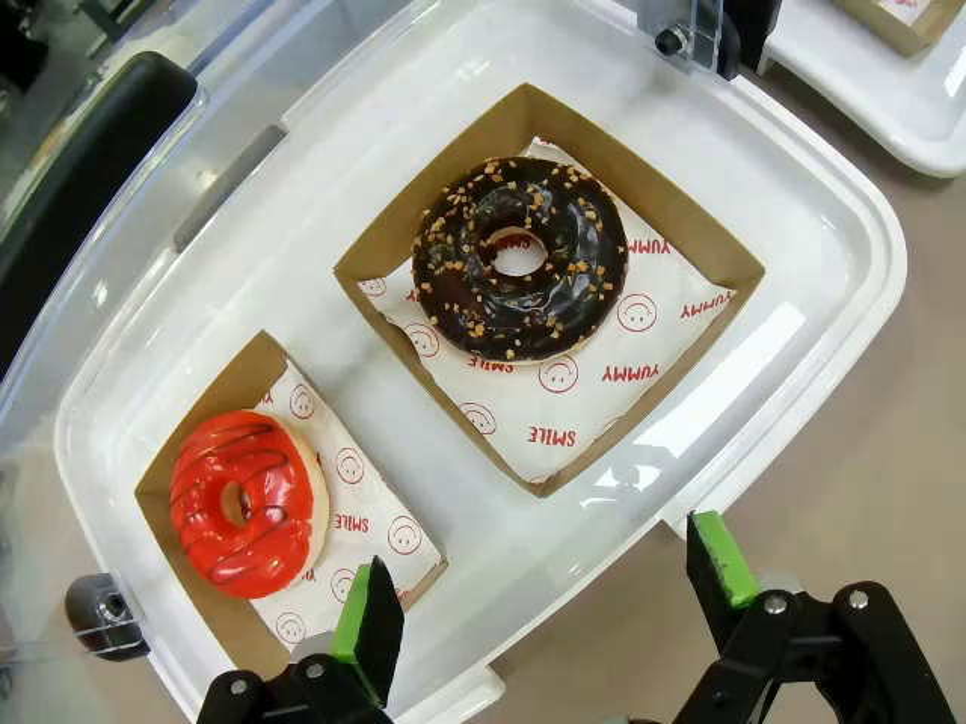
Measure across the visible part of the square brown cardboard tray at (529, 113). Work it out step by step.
Real size ≈ 14.5 cm
Edge pixels: (429, 165), (662, 398)
Size in pixels = sqrt((662 - 429)^2 + (398 - 165)^2) = 330 px
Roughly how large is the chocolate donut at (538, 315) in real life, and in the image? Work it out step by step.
Real size ≈ 9.2 cm
Edge pixels: (412, 258), (627, 258)
Size in pixels = 627 - 412 = 215 px
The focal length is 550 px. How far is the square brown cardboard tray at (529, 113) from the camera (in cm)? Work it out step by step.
Depth = focal length * real size / size in pixels = 550 * 14.5 / 330 = 24.2 cm
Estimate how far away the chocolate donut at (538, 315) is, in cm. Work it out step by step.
Depth = focal length * real size / size in pixels = 550 * 9.2 / 215 = 23.5 cm
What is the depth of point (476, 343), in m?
0.22
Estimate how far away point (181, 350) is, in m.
0.29
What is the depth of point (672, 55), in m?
0.23
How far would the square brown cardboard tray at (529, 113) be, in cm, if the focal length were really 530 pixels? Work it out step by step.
Depth = focal length * real size / size in pixels = 530 * 14.5 / 330 = 23.3 cm
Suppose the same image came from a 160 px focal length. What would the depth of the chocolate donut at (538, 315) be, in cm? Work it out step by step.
Depth = focal length * real size / size in pixels = 160 * 9.2 / 215 = 6.8 cm
